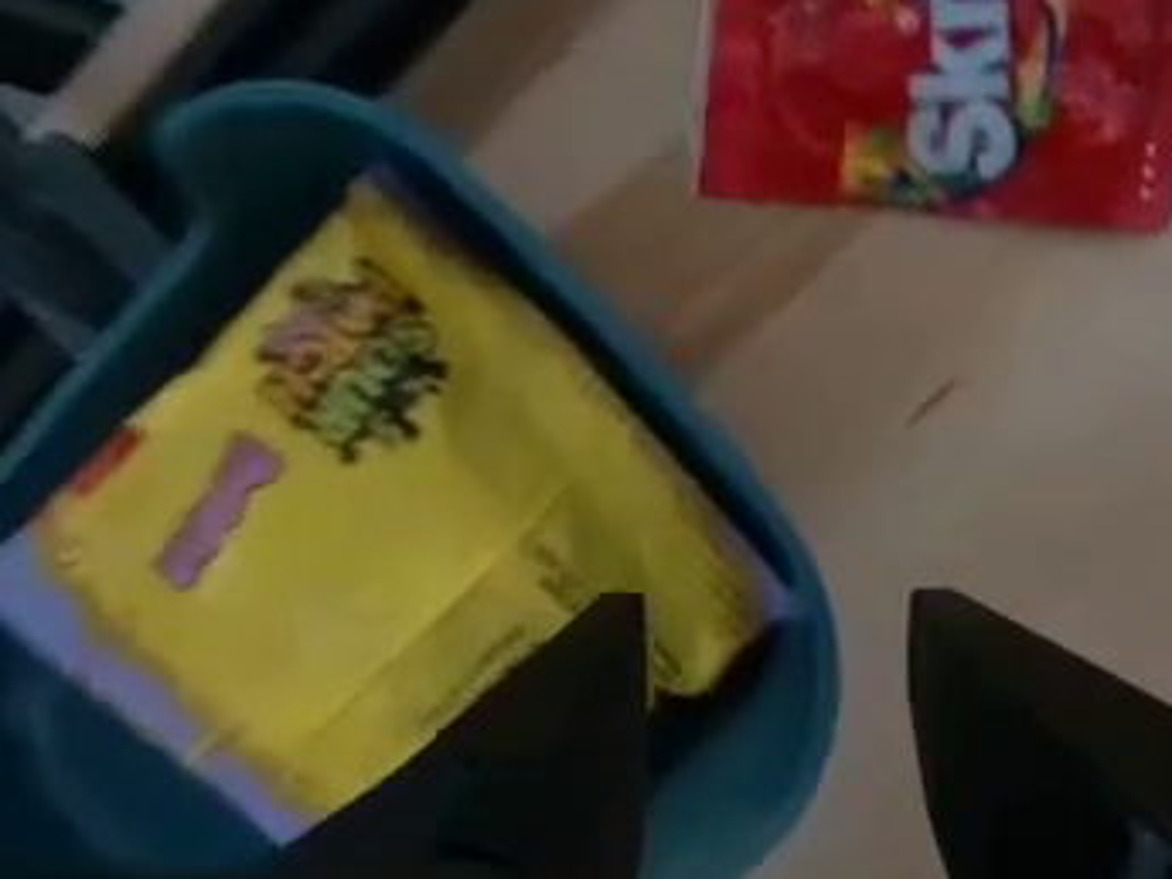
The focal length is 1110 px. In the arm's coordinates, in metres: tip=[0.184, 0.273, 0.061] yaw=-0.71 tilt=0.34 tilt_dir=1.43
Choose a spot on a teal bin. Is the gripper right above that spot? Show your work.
Teal bin: pixel (737, 768)
Going straight down, the gripper lands at: (789, 583)
Gap right in the picture ≈ -0.005 m
Gap up in the picture ≈ -0.020 m
Picture right, in the arm's axes = (cos(yaw), sin(yaw)) = (cos(-0.71), sin(-0.71)) = (0.758, -0.652)
Picture up, in the arm's axes = (-sin(yaw), cos(yaw)) = (0.652, 0.758)
Move = gap right × picture right + gap up × picture up = -0.005 × (0.758, -0.652) + (-0.020) × (0.652, 0.758) = (-0.017, -0.012) m
Goal = tip + move = (0.184, 0.273) + (-0.017, -0.012) = (0.167, 0.261) m
Distance to move = √((-0.017)² + (-0.012)²) = 0.021 m
Lined up (within 0.02 m)? 0.021 ≥ 0.02, so no
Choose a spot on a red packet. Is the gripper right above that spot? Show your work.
Red packet: pixel (1013, 1)
Going straight down, the gripper lands at: (789, 583)
Gap right in the picture ≈ 0.029 m
Gap up in the picture ≈ 0.077 m
Picture right, in the arm's axes = (cos(yaw), sin(yaw)) = (cos(-0.71), sin(-0.71)) = (0.758, -0.652)
Picture up, in the arm's axes = (-sin(yaw), cos(yaw)) = (0.652, 0.758)
Move = gap right × picture right + gap up × picture up = 0.029 × (0.758, -0.652) + 0.077 × (0.652, 0.758) = (0.072, 0.039) m
Goal = tip + move = (0.184, 0.273) + (0.072, 0.039) = (0.256, 0.312) m
Distance to move = √(0.072² + 0.039²) = 0.082 m
Lined up (within 0.02 m)? 0.082 ≥ 0.02, so no
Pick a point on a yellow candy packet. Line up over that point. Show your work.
Yellow candy packet: pixel (366, 495)
Going straight down, the gripper lands at: (789, 583)
Gap right in the picture ≈ -0.052 m
Gap up in the picture ≈ 0.012 m
Picture right, in the arm's axes = (cos(yaw), sin(yaw)) = (cos(-0.71), sin(-0.71)) = (0.758, -0.652)
Picture up, in the arm's axes = (-sin(yaw), cos(yaw)) = (0.652, 0.758)
Move = gap right × picture right + gap up × picture up = -0.052 × (0.758, -0.652) + 0.012 × (0.652, 0.758) = (-0.032, 0.043) m
Goal = tip + move = (0.184, 0.273) + (-0.032, 0.043) = (0.152, 0.316) m
Distance to move = √((-0.032)² + 0.043²) = 0.054 m
Lined up before moving (within 0.02 m)? 0.054 ≥ 0.02, so no
